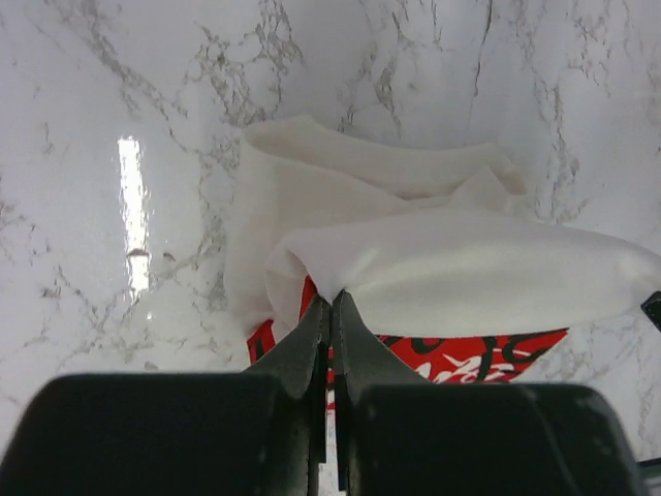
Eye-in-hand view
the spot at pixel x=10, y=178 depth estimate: 24.1 centimetres.
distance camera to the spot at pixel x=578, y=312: 18.6 centimetres.
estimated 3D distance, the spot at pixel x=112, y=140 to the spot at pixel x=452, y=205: 24.4 centimetres.
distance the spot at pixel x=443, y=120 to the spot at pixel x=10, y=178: 28.8 centimetres.
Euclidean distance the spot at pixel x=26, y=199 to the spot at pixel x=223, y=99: 13.6 centimetres.
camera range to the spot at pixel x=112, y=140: 24.8 centimetres.
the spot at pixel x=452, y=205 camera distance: 32.1 centimetres.
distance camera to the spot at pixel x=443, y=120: 30.1 centimetres.
